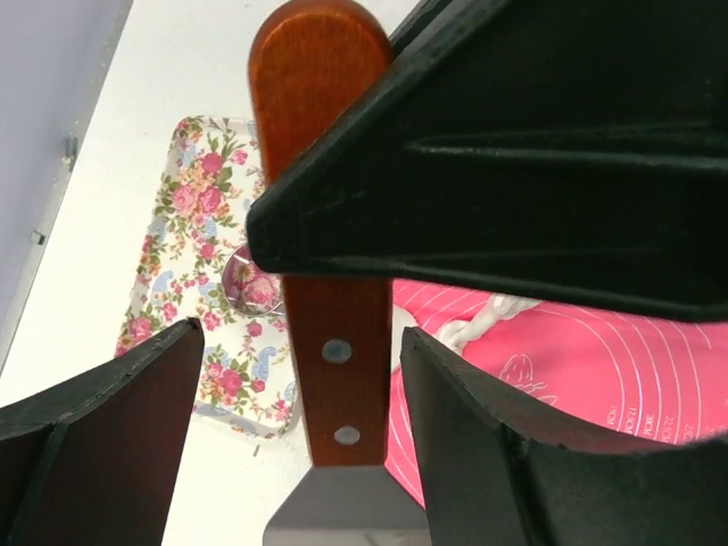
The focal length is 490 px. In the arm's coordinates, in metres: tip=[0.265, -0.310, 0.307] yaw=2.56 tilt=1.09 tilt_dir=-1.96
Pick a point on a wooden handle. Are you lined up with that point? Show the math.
Wooden handle: pixel (320, 50)
Spot straight below the gripper: (430, 353)
Offset right in the picture ≈ 0.032 m (as if seen from straight overhead; perspective puts the point's pixel left of the landing spot)
Offset up in the picture ≈ 0.043 m
Picture right, in the arm's axes = (cos(yaw), sin(yaw)) = (cos(2.56), sin(2.56)) = (-0.836, 0.549)
Picture up, in the arm's axes = (-sin(yaw), cos(yaw)) = (-0.549, -0.836)
Move = offset right × picture right + offset up × picture up = 0.032 × (-0.836, 0.549) + 0.043 × (-0.549, -0.836) = (-0.050, -0.018) m
Goal = tip + move = (0.265, -0.310) + (-0.050, -0.018) = (0.215, -0.328) m
Length of the move = √((-0.050)² + (-0.018)²) = 0.053 m
Lined up (within 0.02 m)? 0.053 ≥ 0.02, so no
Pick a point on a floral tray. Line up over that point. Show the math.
Floral tray: pixel (213, 184)
Spot straight below the gripper: (430, 353)
Offset right in the picture ≈ -0.220 m
Offset up in the picture ≈ 0.175 m
Picture right, in the arm's axes = (cos(yaw), sin(yaw)) = (cos(2.56), sin(2.56)) = (-0.836, 0.549)
Picture up, in the arm's axes = (-sin(yaw), cos(yaw)) = (-0.549, -0.836)
Move = offset right × picture right + offset up × picture up = -0.220 × (-0.836, 0.549) + 0.175 × (-0.549, -0.836) = (0.088, -0.267) m
Goal = tip + move = (0.265, -0.310) + (0.088, -0.267) = (0.353, -0.577) m
Length of the move = √(0.088² + (-0.267)²) = 0.281 m
Lined up already (within 0.02 m)? 0.281 ≥ 0.02, so no
